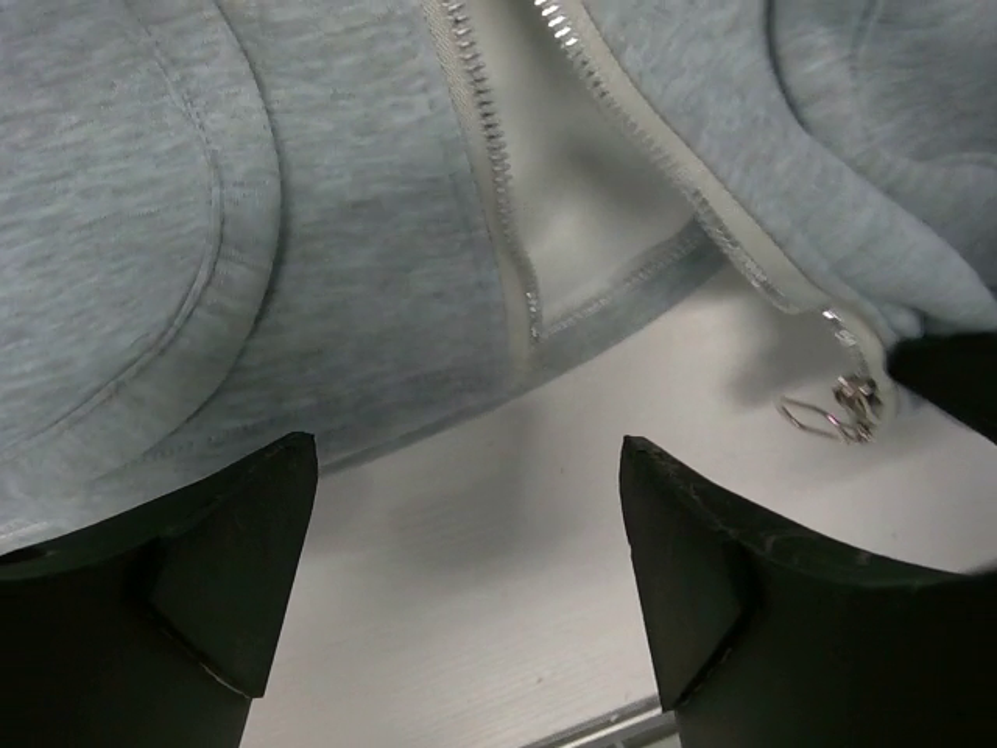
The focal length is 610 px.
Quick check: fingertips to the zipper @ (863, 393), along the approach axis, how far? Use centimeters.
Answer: 3.2
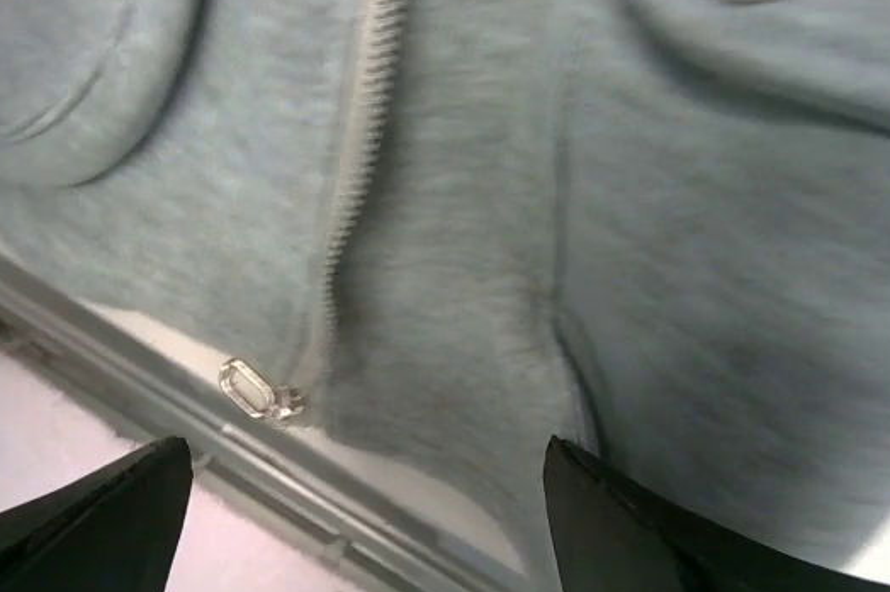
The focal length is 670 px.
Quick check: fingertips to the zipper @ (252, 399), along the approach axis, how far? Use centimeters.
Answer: 5.5
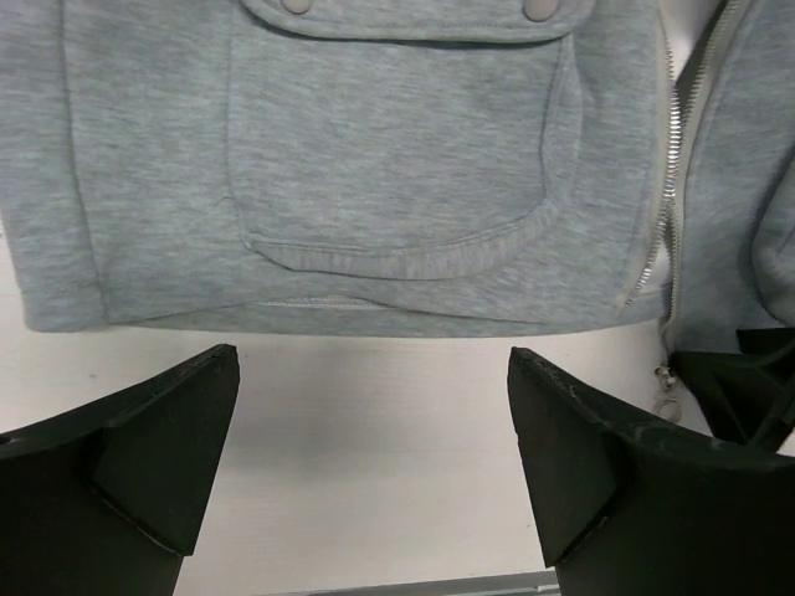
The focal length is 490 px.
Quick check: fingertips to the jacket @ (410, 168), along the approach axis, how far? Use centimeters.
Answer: 12.8
